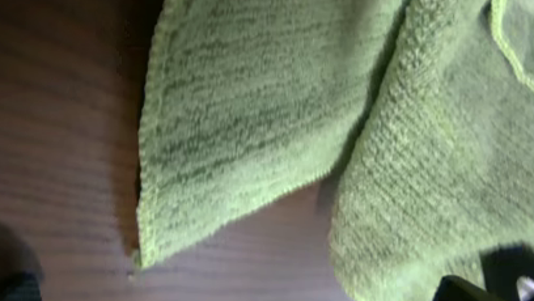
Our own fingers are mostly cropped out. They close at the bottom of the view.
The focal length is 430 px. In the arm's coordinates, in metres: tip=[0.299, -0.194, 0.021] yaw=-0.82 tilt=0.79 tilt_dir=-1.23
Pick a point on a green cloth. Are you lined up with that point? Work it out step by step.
Green cloth: at (295, 67)
Going straight down, the gripper lands at: (157, 223)
Error right in the image ≈ 0.052 m
Error up in the image ≈ 0.024 m
Image right, in the arm's axes = (cos(yaw), sin(yaw)) = (cos(-0.82), sin(-0.82)) = (0.682, -0.731)
Image up, in the arm's axes = (-sin(yaw), cos(yaw)) = (0.731, 0.682)
Move = error right × image right + error up × image up = 0.052 × (0.682, -0.731) + 0.024 × (0.731, 0.682) = (0.053, -0.022) m
New position = tip + move = (0.299, -0.194) + (0.053, -0.022) = (0.352, -0.216) m
Length of the move = √(0.053² + (-0.022)²) = 0.057 m
Lined up (within 0.02 m)? 0.057 ≥ 0.02, so no
